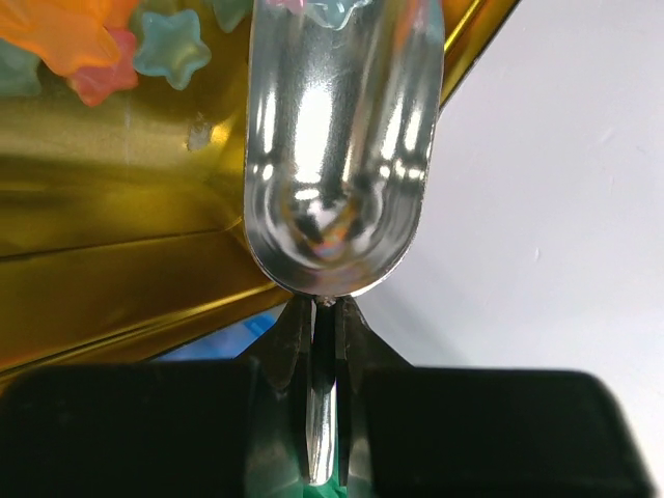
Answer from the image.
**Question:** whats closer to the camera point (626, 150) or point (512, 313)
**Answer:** point (626, 150)

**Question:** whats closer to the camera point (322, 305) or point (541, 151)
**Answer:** point (322, 305)

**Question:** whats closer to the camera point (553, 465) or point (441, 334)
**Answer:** point (553, 465)

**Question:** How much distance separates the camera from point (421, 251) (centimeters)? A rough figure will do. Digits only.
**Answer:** 67

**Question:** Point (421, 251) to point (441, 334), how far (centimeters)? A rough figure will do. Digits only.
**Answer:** 16

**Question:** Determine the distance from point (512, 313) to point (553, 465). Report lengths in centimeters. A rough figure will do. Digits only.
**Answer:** 65

